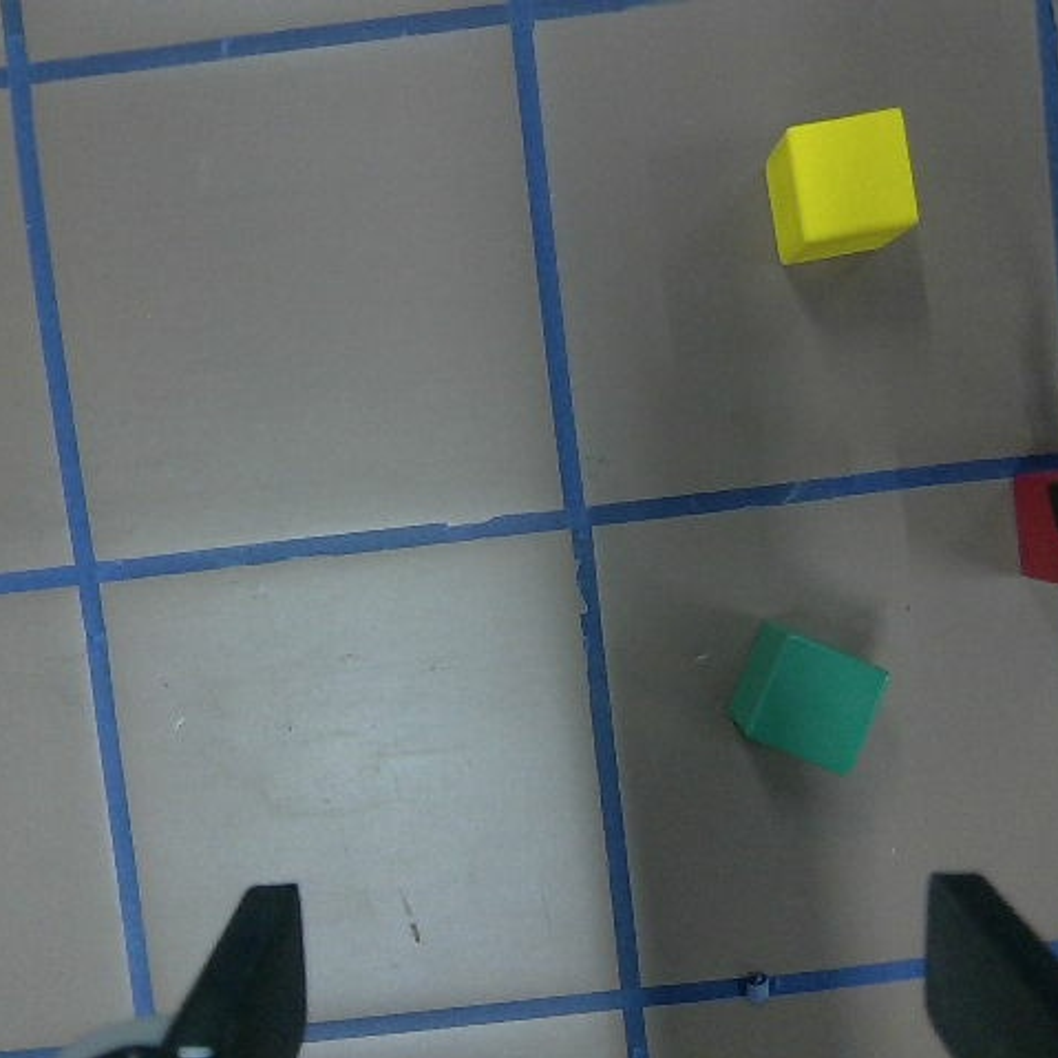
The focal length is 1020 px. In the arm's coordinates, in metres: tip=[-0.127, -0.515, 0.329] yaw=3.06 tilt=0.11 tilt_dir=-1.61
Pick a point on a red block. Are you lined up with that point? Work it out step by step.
Red block: at (1048, 562)
Spot straight below the gripper: (563, 648)
Gap right in the picture: about 0.220 m
Gap up in the picture: about 0.039 m
Picture right, in the arm's axes = (cos(yaw), sin(yaw)) = (cos(3.06), sin(3.06)) = (-0.997, 0.082)
Picture up, in the arm's axes = (-sin(yaw), cos(yaw)) = (-0.082, -0.997)
Move = gap right * picture right + gap up * picture up = 0.220 * (-0.997, 0.082) + 0.039 * (-0.082, -0.997) = (-0.223, -0.021) m
Target = tip + move = (-0.127, -0.515) + (-0.223, -0.021) = (-0.350, -0.536) m
Distance to move = sqrt((-0.223)^2 + (-0.021)^2) = 0.224 m
Lined up (within 0.02 m)? 0.224 >= 0.02, so no
